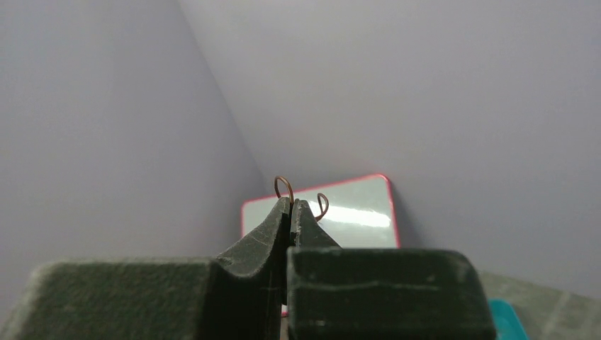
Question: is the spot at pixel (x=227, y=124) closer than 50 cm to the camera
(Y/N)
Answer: N

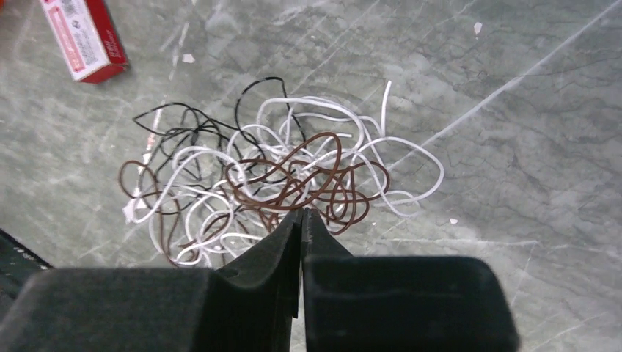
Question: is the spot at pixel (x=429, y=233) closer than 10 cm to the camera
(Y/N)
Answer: N

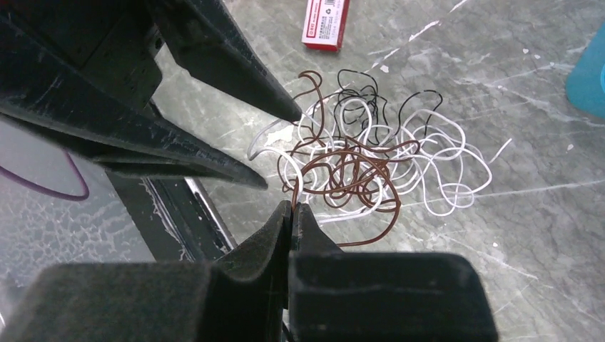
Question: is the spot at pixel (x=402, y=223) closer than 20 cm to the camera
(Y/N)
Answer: N

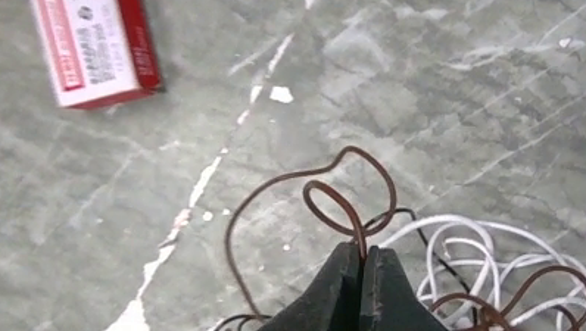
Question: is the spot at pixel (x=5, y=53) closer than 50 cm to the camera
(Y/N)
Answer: Y

